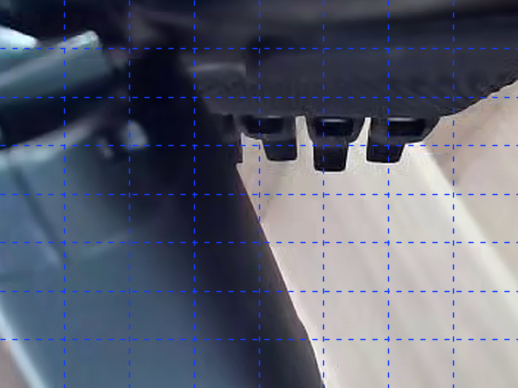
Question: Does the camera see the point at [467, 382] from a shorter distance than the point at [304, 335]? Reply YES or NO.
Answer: NO

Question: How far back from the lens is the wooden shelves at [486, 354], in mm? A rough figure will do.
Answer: 351

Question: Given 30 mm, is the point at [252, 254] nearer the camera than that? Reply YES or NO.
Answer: NO

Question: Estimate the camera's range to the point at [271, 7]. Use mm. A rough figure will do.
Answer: 49

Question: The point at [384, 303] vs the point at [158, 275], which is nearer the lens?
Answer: point at [158, 275]

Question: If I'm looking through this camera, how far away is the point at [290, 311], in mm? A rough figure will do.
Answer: 64

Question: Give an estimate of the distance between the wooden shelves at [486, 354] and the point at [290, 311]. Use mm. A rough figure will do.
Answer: 363

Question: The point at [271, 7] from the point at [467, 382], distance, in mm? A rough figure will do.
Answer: 426

